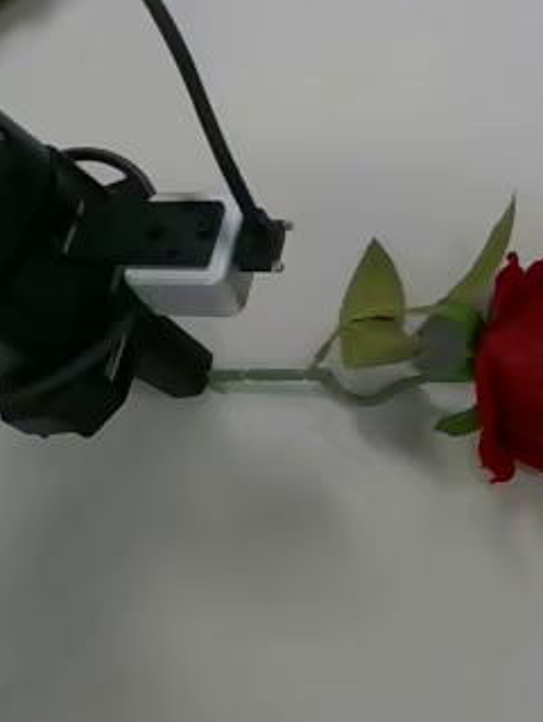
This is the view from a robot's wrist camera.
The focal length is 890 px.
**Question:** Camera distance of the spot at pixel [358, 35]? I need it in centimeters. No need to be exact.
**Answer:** Maybe 53 cm.

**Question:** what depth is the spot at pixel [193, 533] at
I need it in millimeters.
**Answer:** The depth is 399 mm.

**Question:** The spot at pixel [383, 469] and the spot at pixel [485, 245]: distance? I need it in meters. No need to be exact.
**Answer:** My estimate is 0.12 m.

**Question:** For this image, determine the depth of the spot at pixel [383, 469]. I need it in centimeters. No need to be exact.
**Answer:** The spot at pixel [383, 469] sits about 38 cm away.

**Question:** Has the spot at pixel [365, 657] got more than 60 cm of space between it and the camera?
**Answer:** No

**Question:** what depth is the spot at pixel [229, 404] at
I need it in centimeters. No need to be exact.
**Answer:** Depth: 43 cm.

